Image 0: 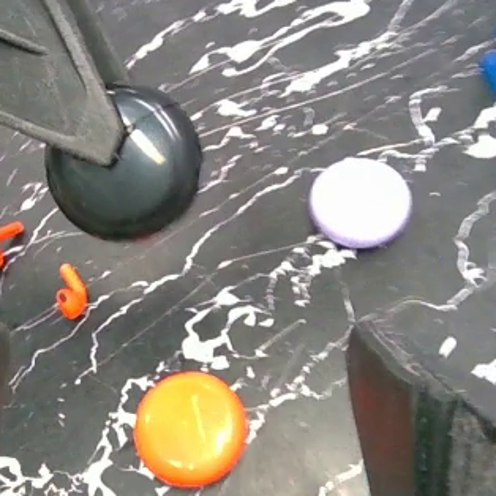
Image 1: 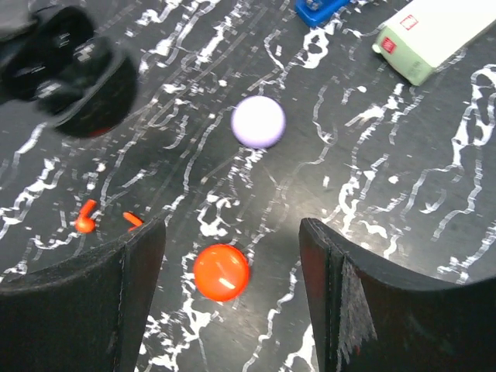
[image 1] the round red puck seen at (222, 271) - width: 5 centimeters
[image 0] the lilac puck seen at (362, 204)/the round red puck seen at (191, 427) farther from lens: the lilac puck
